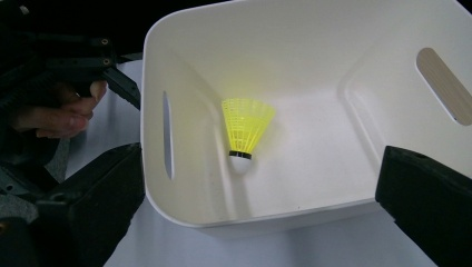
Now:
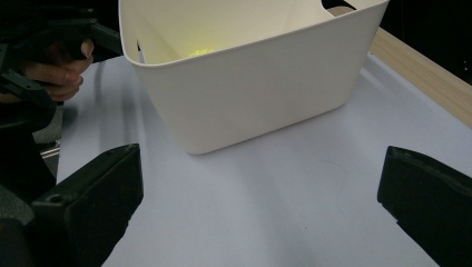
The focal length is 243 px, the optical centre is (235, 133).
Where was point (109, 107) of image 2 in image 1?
[123, 135]
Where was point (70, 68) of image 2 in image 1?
[76, 109]
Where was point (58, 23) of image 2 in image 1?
[62, 64]
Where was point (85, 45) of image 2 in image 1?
[95, 86]
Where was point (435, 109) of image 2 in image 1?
out of view
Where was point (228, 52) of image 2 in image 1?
[296, 216]
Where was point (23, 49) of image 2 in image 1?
[15, 101]
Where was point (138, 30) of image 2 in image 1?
[166, 73]
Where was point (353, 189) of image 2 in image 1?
out of view
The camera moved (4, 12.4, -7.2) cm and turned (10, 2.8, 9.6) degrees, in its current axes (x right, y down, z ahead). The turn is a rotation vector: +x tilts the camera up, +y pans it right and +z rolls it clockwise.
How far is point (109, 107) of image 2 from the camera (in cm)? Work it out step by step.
In image 1: (123, 135)
Lens distortion: small
Corrected for the turn = (123, 135) rotated by (-10, -2.8, -9.6) degrees = (111, 199)
Disparity in y = 199 - 107 = 92 px
Pixels from centre = 199 - 133 = 66 px
Depth = (focal length · move down - pixels from centre · move ahead) / disparity = (243 · 12.4 - 66 · (-7.2)) / 92 = (3013.2 - (-475.2)) / 92 = 3488.4 / 92 = 37.9 cm
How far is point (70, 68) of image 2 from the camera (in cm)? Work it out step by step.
In image 1: (76, 109)
Lens distortion: small
Corrected for the turn = (76, 109) rotated by (-10, -2.8, -9.6) degrees = (59, 180)
Disparity in y = 180 - 68 = 112 px
Pixels from centre = 180 - 133 = 47 px
Depth = (focal length · move down - pixels from centre · move ahead) / disparity = (243 · 12.4 - 47 · (-7.2)) / 112 = (3013.2 - (-338.4)) / 112 = 3351.6 / 112 = 29.9 cm
